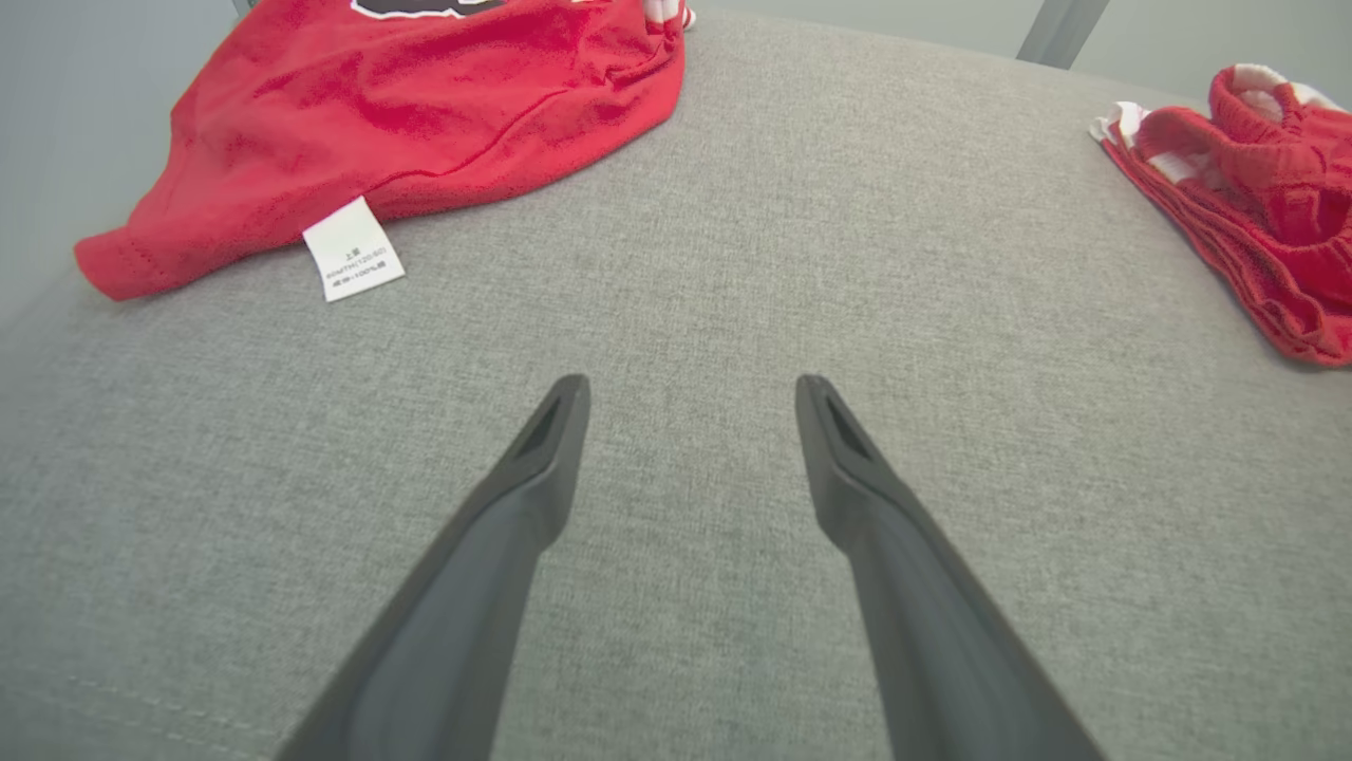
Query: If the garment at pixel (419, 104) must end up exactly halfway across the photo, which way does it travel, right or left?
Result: right
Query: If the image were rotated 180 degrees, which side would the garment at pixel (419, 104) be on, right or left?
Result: right
